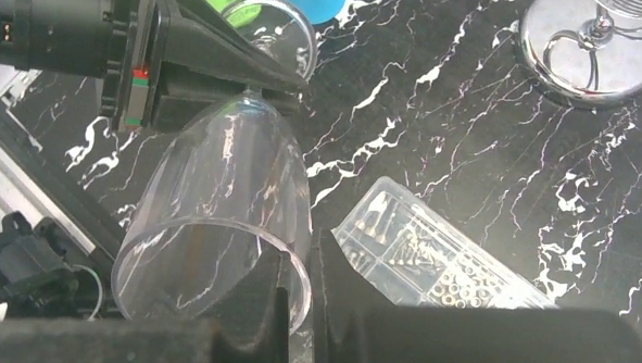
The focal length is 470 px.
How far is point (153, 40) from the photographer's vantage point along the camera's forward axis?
0.684 ft

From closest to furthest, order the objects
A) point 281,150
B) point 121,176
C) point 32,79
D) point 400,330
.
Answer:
point 400,330
point 281,150
point 121,176
point 32,79

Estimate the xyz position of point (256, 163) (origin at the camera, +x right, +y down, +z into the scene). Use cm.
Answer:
(-2.0, -0.6, 14.7)

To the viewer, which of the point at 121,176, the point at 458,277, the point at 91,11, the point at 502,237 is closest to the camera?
the point at 91,11

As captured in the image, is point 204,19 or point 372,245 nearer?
point 204,19

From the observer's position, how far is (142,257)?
0.136 m

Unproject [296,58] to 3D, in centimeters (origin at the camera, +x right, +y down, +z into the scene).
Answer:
(-1.8, -8.7, 33.3)

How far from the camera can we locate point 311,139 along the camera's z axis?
515 mm

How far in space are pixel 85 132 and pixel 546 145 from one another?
0.516 m

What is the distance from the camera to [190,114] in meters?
0.239

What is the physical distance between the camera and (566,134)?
48.5 centimetres

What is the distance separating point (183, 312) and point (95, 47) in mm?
144

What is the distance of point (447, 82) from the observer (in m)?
0.512

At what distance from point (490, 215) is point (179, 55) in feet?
1.184

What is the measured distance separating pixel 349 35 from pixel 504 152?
214 millimetres

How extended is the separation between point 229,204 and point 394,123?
40.2 centimetres

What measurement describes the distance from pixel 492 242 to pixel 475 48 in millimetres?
212

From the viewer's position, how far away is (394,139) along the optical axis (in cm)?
50.4

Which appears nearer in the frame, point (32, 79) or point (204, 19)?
point (204, 19)

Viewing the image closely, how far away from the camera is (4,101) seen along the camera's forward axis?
0.579 m

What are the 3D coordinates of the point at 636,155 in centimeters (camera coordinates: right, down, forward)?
(31.3, -2.5, 47.2)

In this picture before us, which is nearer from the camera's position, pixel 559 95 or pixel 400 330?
pixel 400 330

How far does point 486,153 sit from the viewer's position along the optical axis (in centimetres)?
48.9
